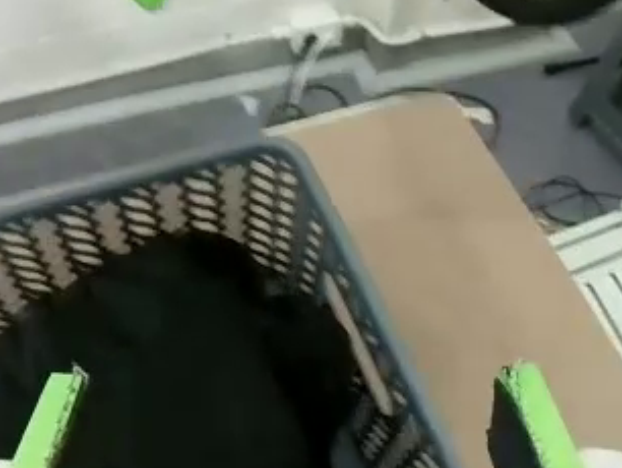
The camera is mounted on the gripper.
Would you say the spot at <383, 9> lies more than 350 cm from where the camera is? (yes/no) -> No.
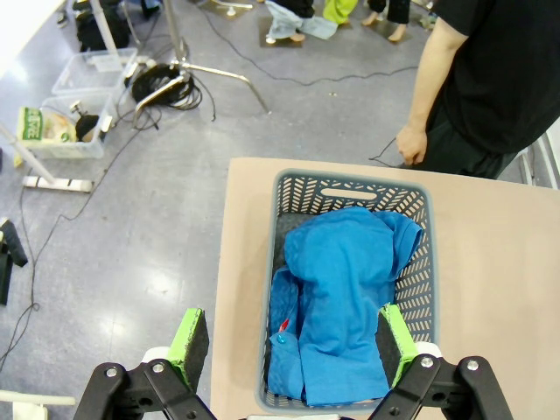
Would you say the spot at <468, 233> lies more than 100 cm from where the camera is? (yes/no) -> No.
